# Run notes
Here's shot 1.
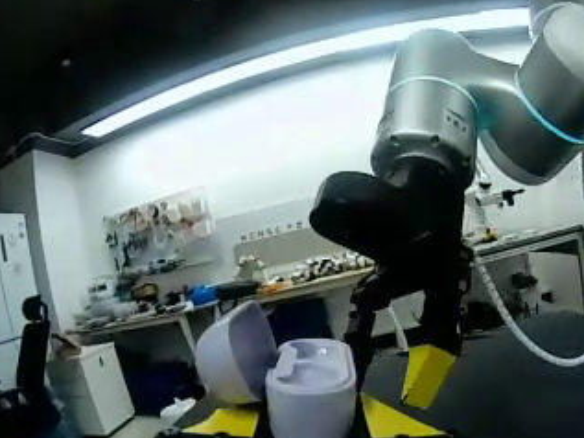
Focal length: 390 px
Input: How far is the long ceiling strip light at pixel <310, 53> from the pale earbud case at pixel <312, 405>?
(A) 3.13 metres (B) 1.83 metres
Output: A
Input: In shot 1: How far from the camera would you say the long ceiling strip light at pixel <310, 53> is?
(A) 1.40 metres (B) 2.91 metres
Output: B
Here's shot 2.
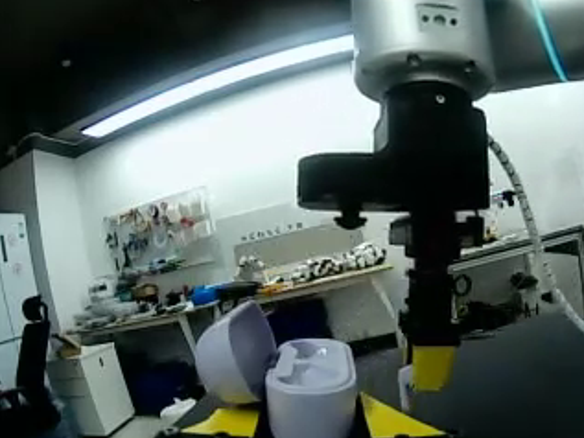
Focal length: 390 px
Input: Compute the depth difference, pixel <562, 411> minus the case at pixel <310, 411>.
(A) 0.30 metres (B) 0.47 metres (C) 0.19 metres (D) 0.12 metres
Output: C
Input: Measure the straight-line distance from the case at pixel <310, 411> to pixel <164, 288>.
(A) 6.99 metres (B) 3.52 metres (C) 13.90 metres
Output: B
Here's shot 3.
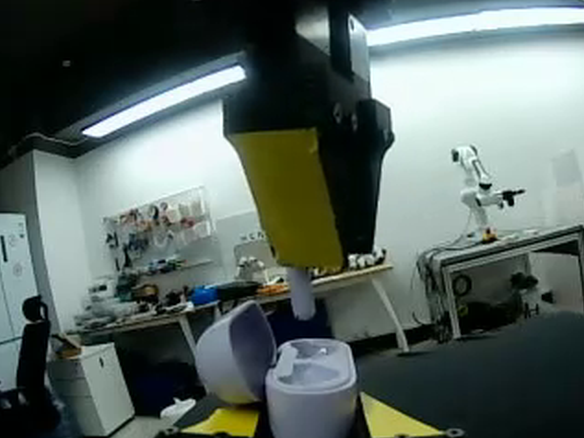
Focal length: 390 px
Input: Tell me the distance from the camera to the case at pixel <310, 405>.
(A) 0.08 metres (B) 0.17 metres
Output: A
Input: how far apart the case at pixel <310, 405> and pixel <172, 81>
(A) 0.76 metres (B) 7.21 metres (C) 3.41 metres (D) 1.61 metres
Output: C
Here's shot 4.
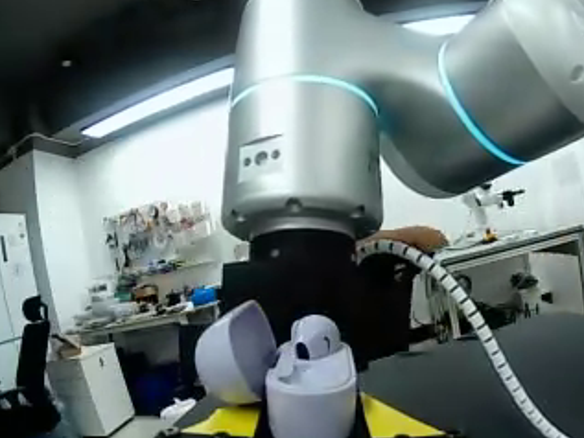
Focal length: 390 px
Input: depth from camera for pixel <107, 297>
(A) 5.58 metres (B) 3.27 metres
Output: B
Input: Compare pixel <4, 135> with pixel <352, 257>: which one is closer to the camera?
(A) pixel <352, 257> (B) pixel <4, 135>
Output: A
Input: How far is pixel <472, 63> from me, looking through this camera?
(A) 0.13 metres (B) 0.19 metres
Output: B
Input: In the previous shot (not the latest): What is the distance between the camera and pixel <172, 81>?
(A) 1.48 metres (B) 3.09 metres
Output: B
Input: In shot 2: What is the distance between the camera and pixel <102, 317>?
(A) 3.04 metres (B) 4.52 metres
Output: A
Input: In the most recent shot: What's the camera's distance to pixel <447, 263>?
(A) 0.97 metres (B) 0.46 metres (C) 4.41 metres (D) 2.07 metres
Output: D
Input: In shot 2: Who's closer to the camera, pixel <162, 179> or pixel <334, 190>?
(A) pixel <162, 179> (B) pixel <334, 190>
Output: B
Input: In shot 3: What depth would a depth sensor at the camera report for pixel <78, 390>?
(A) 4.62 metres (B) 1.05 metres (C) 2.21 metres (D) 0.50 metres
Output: C
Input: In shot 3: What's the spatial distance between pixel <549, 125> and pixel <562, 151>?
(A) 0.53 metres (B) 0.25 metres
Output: B
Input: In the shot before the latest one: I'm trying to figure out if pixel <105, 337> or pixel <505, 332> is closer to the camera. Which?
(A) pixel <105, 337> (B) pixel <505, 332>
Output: B
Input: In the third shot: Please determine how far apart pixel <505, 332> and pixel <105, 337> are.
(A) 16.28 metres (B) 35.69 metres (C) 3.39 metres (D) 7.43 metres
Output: C
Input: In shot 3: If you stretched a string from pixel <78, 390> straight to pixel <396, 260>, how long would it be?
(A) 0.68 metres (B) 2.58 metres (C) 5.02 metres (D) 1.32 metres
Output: B
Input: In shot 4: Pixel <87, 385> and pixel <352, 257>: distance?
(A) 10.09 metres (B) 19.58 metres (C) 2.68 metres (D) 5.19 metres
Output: C
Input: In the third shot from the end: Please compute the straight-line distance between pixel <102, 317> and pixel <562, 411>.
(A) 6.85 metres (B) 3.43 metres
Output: B
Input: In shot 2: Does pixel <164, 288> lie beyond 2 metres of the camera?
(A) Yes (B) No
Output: A
